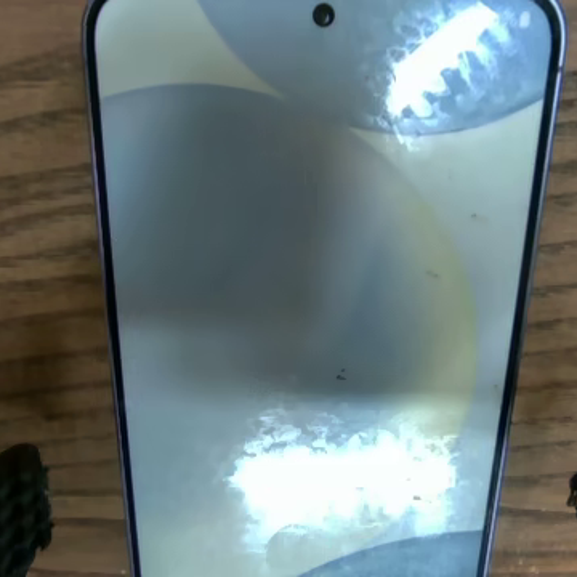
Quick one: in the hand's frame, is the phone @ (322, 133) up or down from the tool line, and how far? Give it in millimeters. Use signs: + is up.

58

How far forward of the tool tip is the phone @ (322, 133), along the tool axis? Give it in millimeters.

16

